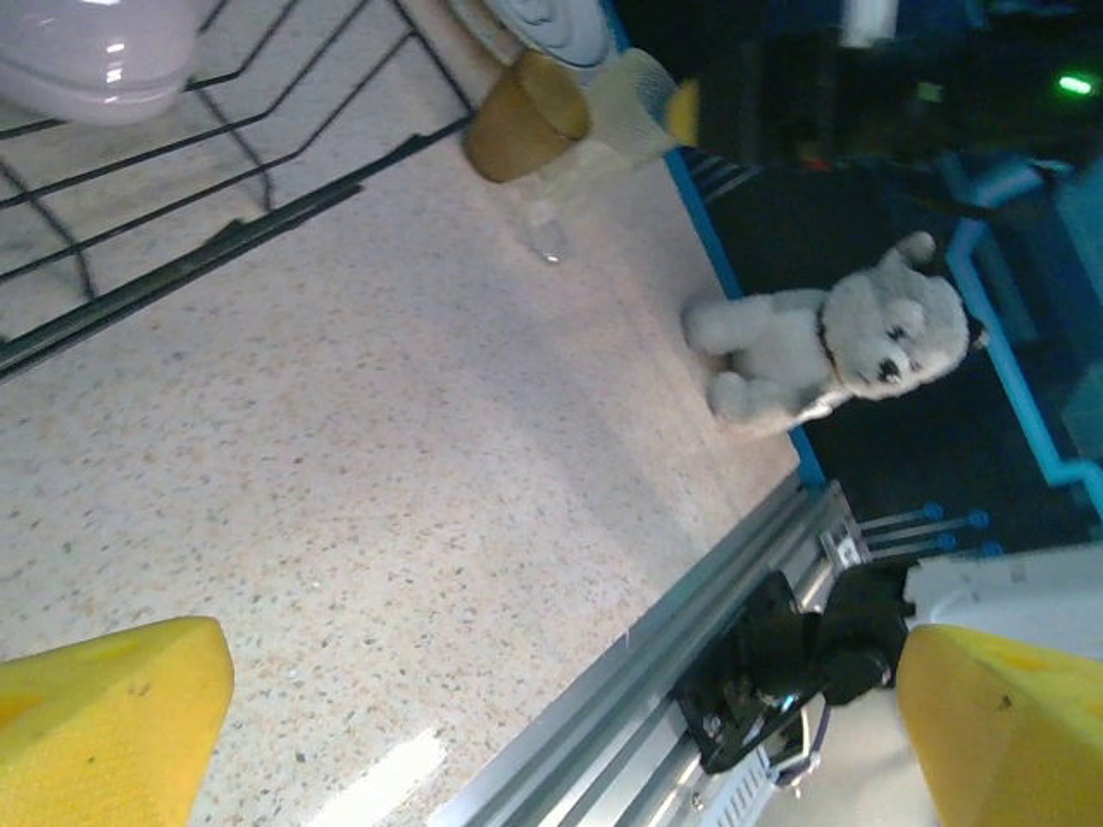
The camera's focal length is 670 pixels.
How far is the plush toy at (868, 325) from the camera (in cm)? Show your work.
Real size ≈ 21.5 cm
Edges: (712, 378), (959, 296)
Apparent size = √((959 - 712)² + (378 - 296)²) = 260 px
Distance = focal length × real size / apparent size = 670 × 21.5 / 260 = 55.4 cm
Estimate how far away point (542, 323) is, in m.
0.51
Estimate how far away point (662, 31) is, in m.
0.78
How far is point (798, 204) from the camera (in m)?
0.74
